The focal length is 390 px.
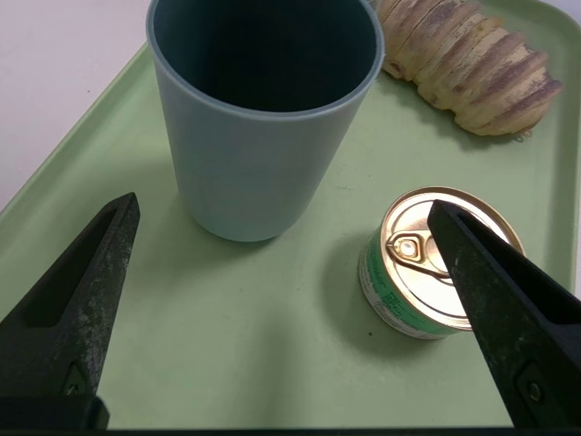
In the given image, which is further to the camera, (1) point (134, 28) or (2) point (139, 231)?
(1) point (134, 28)

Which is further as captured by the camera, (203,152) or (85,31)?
(85,31)

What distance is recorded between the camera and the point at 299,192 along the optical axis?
6.03 inches

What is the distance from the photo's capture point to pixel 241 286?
18.6 cm

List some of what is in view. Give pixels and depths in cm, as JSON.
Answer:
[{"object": "cup", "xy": [257, 151], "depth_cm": 11.6}, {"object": "roll", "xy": [469, 72], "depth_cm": 23.0}, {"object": "can", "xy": [402, 284], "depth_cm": 16.2}]

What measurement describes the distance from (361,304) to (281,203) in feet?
0.239

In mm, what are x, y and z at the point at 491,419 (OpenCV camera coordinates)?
(89, 90, 180)

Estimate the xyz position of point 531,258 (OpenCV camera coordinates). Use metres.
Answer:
(0.130, 0.022, 0.222)

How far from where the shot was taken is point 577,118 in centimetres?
27.0

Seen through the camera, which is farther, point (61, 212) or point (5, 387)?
point (61, 212)

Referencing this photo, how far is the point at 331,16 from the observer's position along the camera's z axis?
0.138 meters

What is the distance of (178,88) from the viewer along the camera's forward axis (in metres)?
0.103

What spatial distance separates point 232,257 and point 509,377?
0.129 metres

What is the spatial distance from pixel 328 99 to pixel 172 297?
4.38 inches

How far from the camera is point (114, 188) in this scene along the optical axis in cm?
19.8

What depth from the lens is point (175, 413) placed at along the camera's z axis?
15.7 cm

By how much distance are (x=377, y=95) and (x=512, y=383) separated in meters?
0.203

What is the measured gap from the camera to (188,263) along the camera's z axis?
7.37 inches
